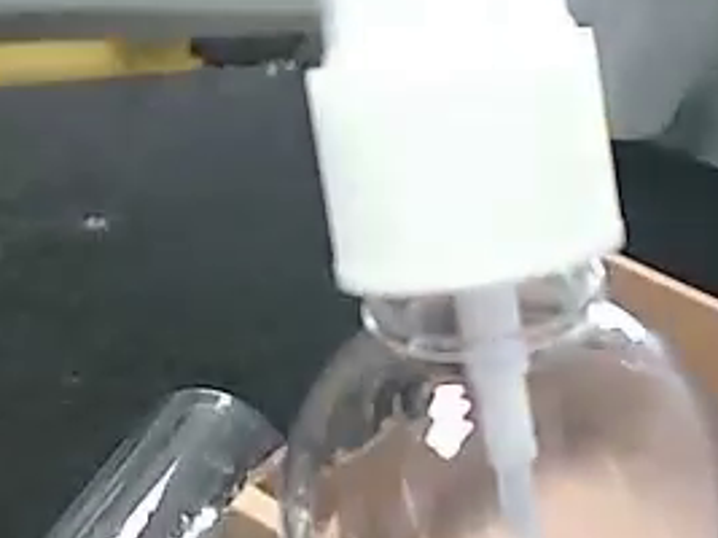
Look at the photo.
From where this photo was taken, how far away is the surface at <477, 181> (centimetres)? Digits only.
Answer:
9.9
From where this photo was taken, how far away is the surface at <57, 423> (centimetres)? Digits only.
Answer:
35.7
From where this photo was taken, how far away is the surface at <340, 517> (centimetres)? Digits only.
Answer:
11.3
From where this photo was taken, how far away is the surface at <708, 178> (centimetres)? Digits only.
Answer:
51.9
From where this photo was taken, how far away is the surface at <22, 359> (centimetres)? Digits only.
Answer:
37.9
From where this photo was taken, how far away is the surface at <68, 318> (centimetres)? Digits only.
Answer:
39.7
